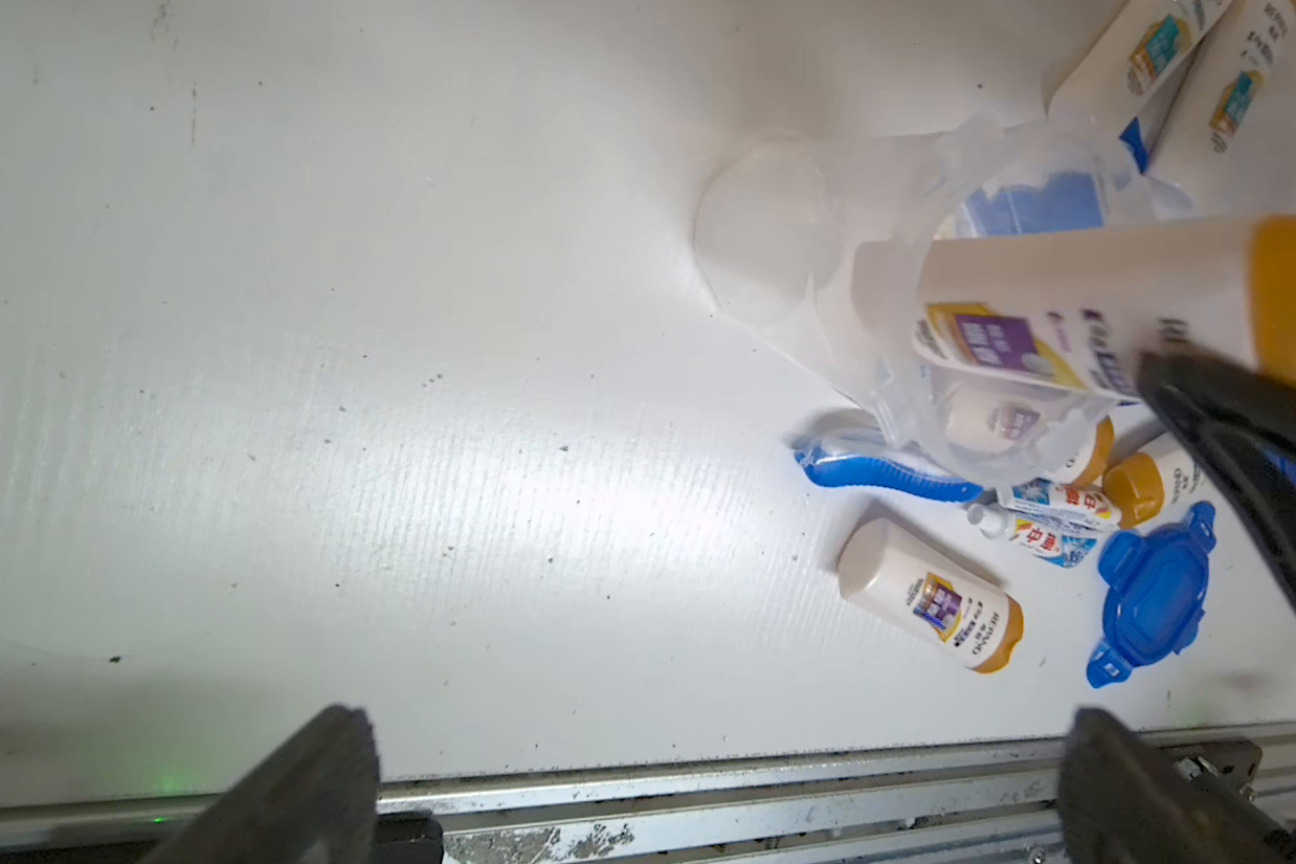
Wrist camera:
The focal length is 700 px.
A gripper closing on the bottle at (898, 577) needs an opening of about 0.038 meters.
